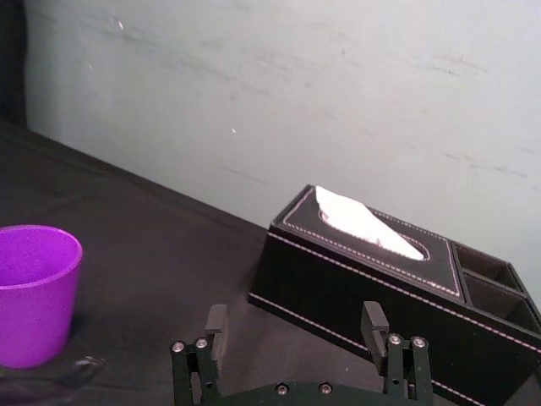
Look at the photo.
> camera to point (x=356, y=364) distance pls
Roughly 30.3 cm.
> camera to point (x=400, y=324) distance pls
Roughly 28.3 cm.
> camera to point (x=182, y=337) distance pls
Roughly 28.1 cm.
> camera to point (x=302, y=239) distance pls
Roughly 28.8 cm.
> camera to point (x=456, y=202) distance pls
Roughly 60.9 cm.
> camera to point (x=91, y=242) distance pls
Roughly 35.6 cm.
